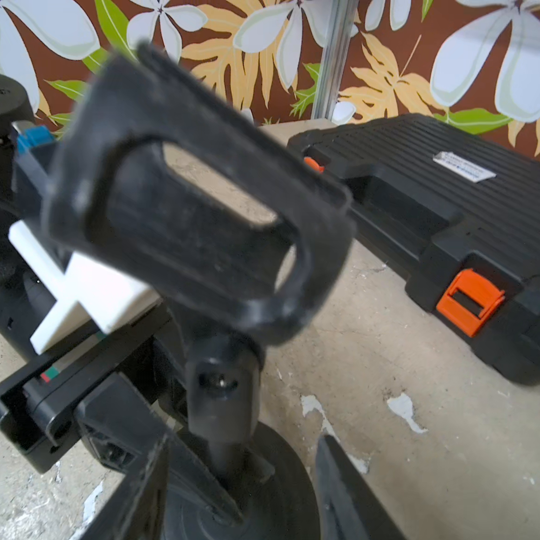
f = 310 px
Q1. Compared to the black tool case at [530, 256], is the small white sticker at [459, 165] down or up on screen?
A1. up

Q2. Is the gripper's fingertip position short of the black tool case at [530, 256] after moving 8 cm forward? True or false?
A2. True.

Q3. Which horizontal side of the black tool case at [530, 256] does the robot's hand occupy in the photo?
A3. left

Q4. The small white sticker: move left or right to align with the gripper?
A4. left

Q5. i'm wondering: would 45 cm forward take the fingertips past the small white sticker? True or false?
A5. True.

